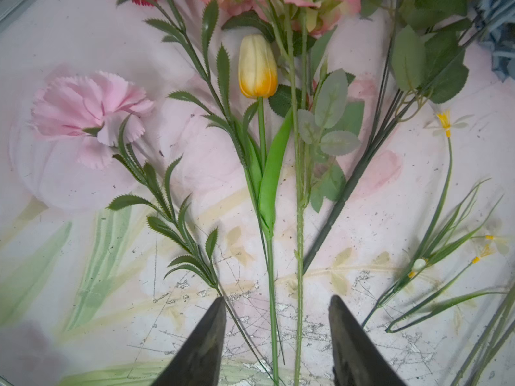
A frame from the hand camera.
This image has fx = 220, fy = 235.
What distance is the pink flowers from the robot's fingertips?
Answer: 10.8 centimetres
Where's the yellow tulip relative to the claw, left or right?
Answer: left
Question for the scene: gripper goes 20 centimetres ahead in its facing direction — is the yellow tulip still beyond it?
Answer: no
To get the yellow tulip straight ahead of the gripper, up or down in its camera view?
Answer: up
